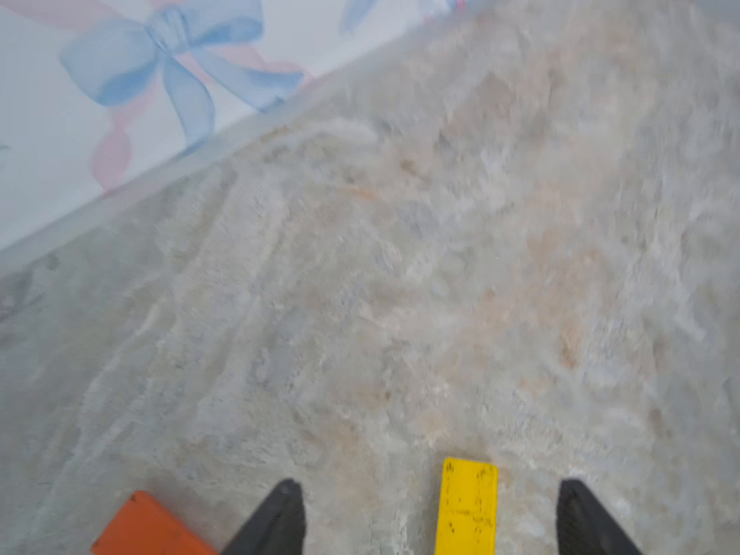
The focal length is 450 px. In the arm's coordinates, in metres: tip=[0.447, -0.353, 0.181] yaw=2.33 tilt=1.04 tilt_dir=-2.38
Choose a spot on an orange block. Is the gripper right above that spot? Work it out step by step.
Orange block: pixel (148, 551)
Where the gripper would land: (436, 529)
Offset right in the picture ~ -0.141 m
Offset up in the picture ~ -0.009 m
Picture right, in the arm's axes = (cos(yaw), sin(yaw)) = (cos(2.33), sin(2.33)) = (-0.688, 0.725)
Picture up, in the arm's axes = (-sin(yaw), cos(yaw)) = (-0.725, -0.688)
Move = offset right * picture right + offset up * picture up = -0.141 * (-0.688, 0.725) + (-0.009) * (-0.725, -0.688) = (0.104, -0.096) m
Goal = tip + move = (0.447, -0.353) + (0.104, -0.096) = (0.551, -0.449) m
Distance to move = sqrt(0.104**2 + (-0.096)**2) = 0.142 m
Lined up (within 0.02 m)? 0.142 >= 0.02, so no
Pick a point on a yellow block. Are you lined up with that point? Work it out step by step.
Yellow block: pixel (463, 543)
Where the gripper would land: (436, 529)
Offset right in the picture ~ 0.014 m
Offset up in the picture ~ -0.006 m
Picture right, in the arm's axes = (cos(yaw), sin(yaw)) = (cos(2.33), sin(2.33)) = (-0.688, 0.725)
Picture up, in the arm's axes = (-sin(yaw), cos(yaw)) = (-0.725, -0.688)
Move = offset right * picture right + offset up * picture up = 0.014 * (-0.688, 0.725) + (-0.006) * (-0.725, -0.688) = (-0.005, 0.014) m
Goal = tip + move = (0.447, -0.353) + (-0.005, 0.014) = (0.442, -0.339) m
Distance to move = sqrt((-0.005)**2 + 0.014**2) = 0.015 m
Lined up (within 0.02 m)? 0.015 < 0.02, so yes
